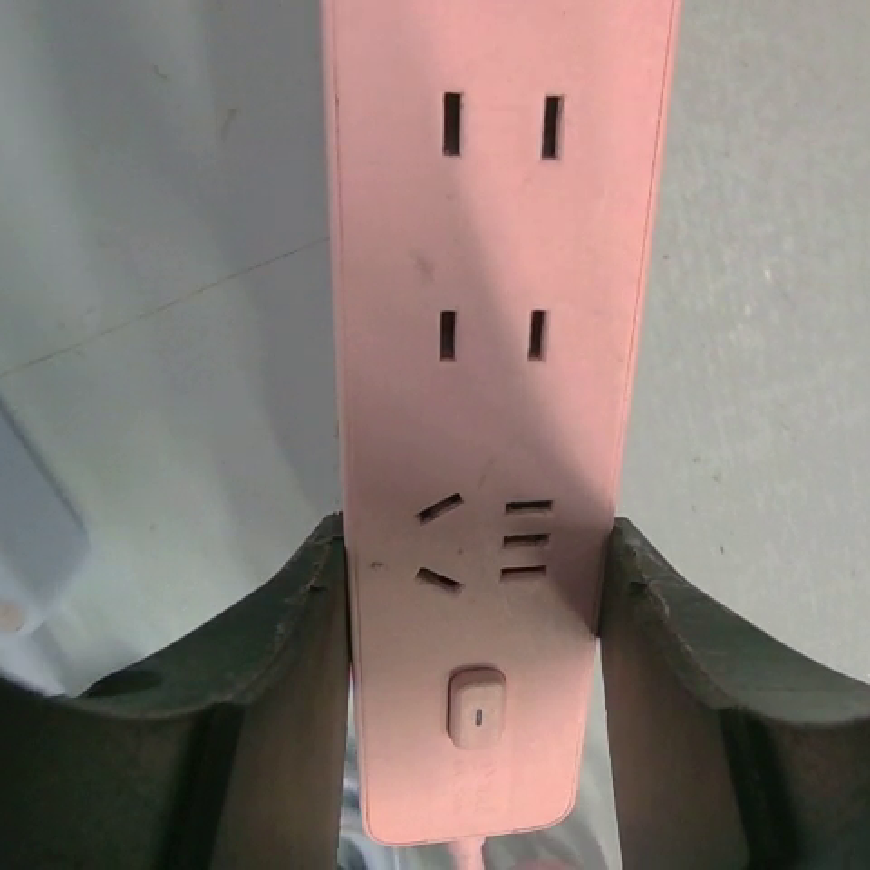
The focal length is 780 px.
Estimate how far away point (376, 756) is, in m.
0.14
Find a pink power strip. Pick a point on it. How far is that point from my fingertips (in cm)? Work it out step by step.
Where the fingertips would meet: pixel (490, 536), depth: about 14.9 cm
Pink power strip: pixel (495, 107), depth: about 9.6 cm
Forward = object depth - fingertip depth = 9.6 - 14.9 = -5.3 cm
Right of the fingertips: about 0.1 cm
Down from the fingertips: about -5.9 cm
Distance = sqrt(forward^2 + right^2 + down^2) = sqrt((-5.3)^2 + 0.1^2 + (-5.9)^2) = 7.9 cm
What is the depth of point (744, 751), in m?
0.06
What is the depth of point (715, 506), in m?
0.20
